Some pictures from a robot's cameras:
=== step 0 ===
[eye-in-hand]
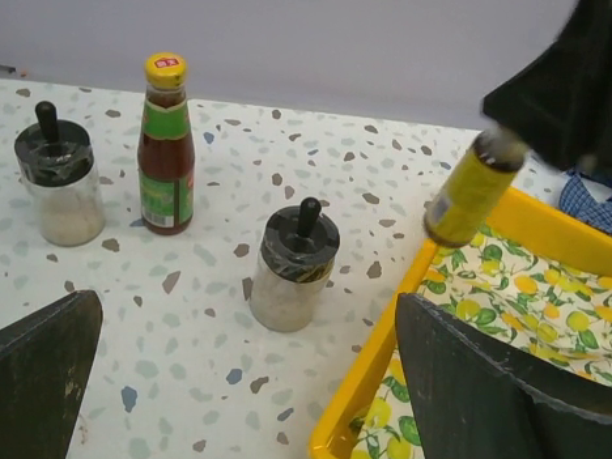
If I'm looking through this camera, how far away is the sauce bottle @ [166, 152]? 434 mm
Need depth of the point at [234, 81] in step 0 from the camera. 689 mm
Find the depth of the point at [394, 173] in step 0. 643 mm
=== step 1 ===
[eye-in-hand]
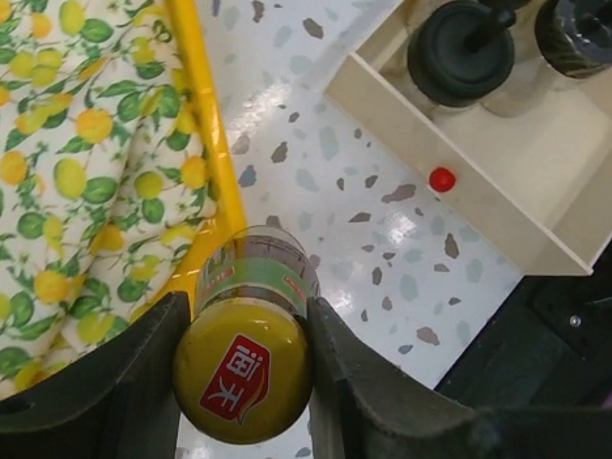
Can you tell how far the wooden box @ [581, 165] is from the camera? 451 mm
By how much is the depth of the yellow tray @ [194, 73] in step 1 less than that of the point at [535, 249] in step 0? 259 mm
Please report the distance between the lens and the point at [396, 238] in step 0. 575 mm
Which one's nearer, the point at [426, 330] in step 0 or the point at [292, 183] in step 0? the point at [426, 330] in step 0
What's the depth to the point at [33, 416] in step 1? 63 mm
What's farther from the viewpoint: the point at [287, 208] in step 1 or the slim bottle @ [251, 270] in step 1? the point at [287, 208] in step 1
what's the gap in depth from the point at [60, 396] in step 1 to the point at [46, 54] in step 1 267 mm
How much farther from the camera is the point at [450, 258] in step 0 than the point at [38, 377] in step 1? 216 mm
